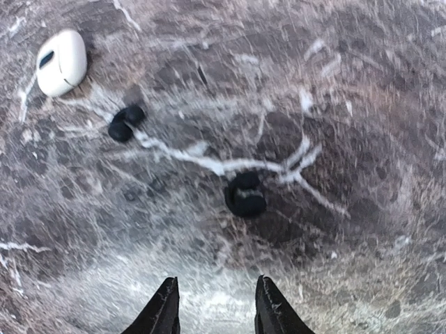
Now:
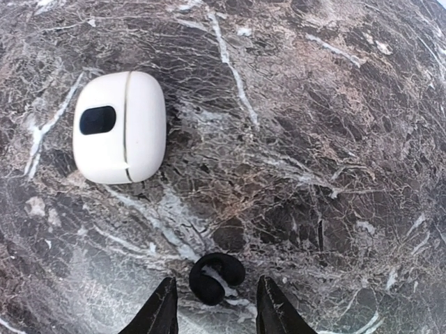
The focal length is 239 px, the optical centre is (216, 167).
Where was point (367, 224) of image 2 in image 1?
[248, 58]
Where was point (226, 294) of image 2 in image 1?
[139, 138]
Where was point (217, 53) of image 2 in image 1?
[113, 6]
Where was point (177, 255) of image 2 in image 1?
[105, 123]
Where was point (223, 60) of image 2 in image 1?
[117, 8]
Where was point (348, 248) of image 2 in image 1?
[234, 79]
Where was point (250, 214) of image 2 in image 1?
[144, 79]
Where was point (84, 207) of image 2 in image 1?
[52, 120]
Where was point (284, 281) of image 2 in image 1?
[182, 117]
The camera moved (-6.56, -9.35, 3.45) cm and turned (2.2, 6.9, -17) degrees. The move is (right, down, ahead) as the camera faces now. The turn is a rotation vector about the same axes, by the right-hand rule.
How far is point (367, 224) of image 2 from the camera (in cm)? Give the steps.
Match in image 1: (248, 58)
Lens distortion: too large to triangulate
Depth ≈ 11.8 cm
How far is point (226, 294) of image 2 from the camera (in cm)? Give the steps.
Match in image 1: (139, 138)
Lens distortion: too large to triangulate
Depth ≈ 11.0 cm
